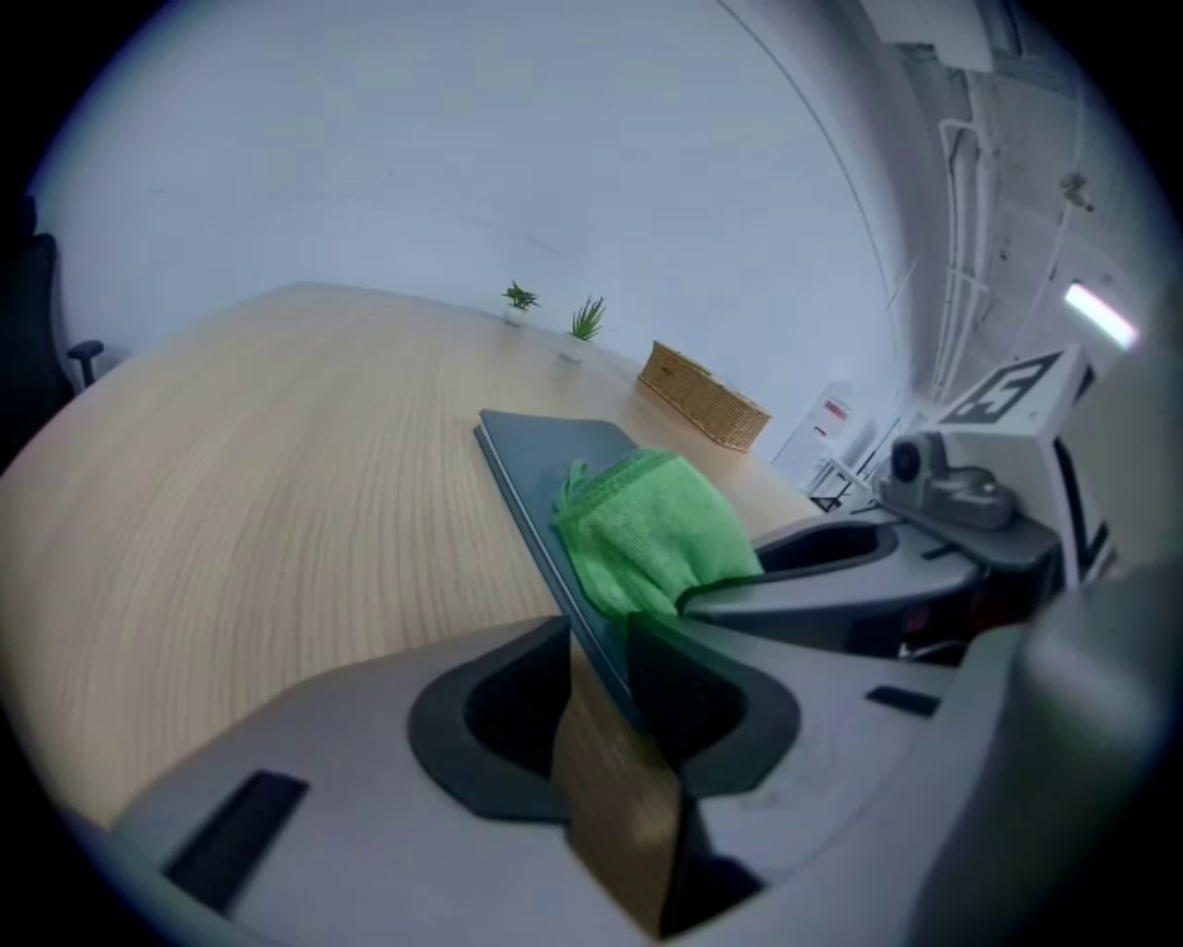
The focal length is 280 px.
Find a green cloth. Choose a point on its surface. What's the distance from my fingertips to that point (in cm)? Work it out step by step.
Where the fingertips would meet: pixel (610, 601), depth ≈ 11.0 cm
Green cloth: pixel (647, 531), depth ≈ 10.4 cm
Ahead = object depth - fingertip depth = 10.4 - 11.0 = -0.6 cm
Right of the fingertips ≈ 1.3 cm
Down from the fingertips ≈ -3.1 cm
Distance = √(ahead² + right² + down²) = √((-0.6)² + 1.3² + (-3.1)²) = 3.4 cm
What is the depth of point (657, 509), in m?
0.106
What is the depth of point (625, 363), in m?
0.775
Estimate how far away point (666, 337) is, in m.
0.949
